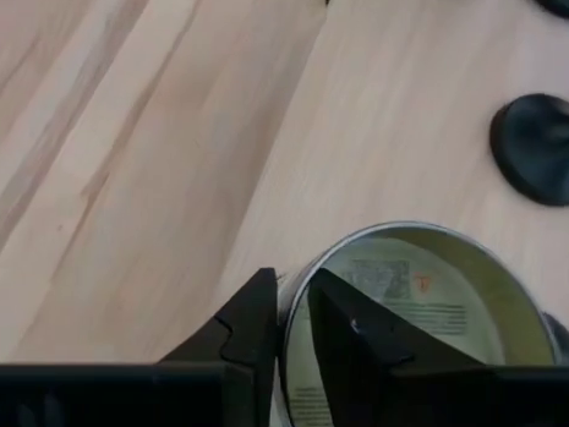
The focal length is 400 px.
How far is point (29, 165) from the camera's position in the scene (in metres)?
0.314

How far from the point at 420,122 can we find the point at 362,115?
0.112ft

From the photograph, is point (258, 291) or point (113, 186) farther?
point (113, 186)

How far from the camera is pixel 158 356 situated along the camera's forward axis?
0.970 feet

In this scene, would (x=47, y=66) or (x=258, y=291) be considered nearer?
(x=258, y=291)

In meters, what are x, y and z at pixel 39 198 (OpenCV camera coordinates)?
(-0.201, -0.012, 0.309)

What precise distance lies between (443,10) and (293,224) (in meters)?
0.176

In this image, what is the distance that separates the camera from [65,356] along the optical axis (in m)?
0.281

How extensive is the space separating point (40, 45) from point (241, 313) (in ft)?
1.272

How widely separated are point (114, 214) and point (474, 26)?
0.960ft

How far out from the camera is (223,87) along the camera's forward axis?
375 mm

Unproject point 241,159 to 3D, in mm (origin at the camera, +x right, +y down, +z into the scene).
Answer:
(-39, -49, 357)

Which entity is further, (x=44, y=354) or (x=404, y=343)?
(x=44, y=354)

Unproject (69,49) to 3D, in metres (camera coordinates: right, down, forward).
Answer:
(-0.200, -0.152, 0.351)

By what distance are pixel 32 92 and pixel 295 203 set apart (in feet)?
0.930

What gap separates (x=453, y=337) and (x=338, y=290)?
2.24 inches

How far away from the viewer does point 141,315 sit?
301 millimetres

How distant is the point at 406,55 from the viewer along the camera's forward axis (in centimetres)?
24.2

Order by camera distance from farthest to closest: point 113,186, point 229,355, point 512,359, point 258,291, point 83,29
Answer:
point 83,29
point 113,186
point 512,359
point 258,291
point 229,355

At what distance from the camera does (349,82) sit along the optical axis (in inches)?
8.96

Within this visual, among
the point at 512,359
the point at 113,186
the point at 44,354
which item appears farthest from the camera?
the point at 113,186

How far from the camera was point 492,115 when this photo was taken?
0.243m

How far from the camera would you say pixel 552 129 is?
0.225 m
